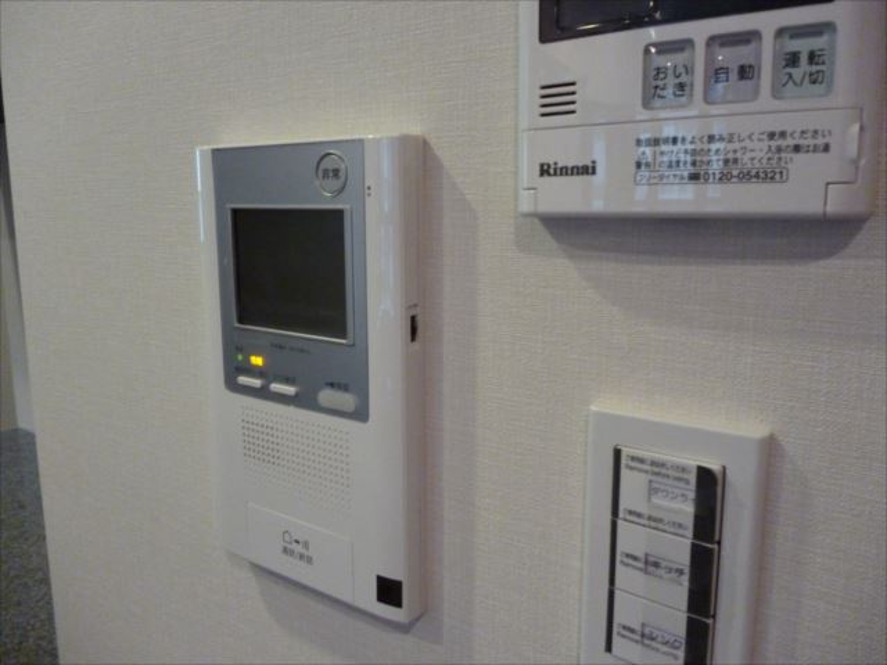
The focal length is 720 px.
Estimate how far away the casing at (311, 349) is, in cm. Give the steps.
Edges: (335, 138), (335, 600)
Physical size: about 25.9 cm
Size in the image = 600 - 138 = 462 px
Distance from the camera = focal length * physical size / size in the image = 720 * 25.9 / 462 = 40.4 cm
